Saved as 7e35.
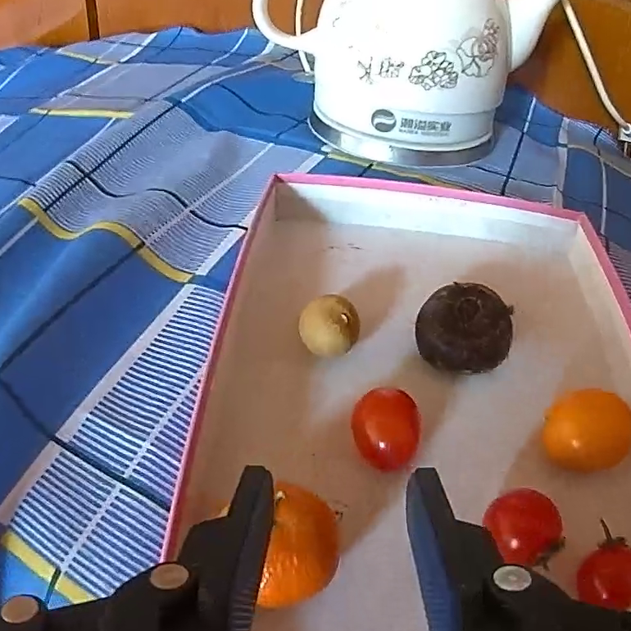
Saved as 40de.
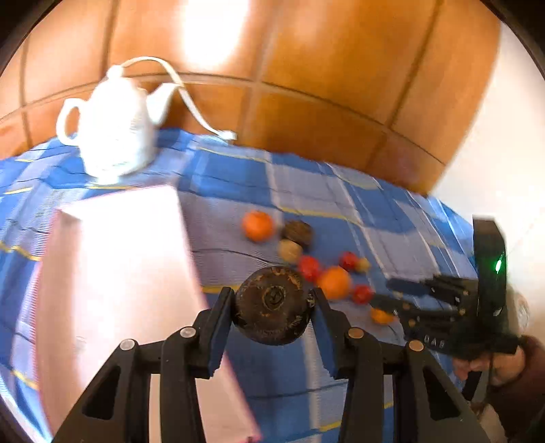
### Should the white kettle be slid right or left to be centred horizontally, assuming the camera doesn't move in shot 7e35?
Left

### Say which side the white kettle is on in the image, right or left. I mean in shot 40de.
Left

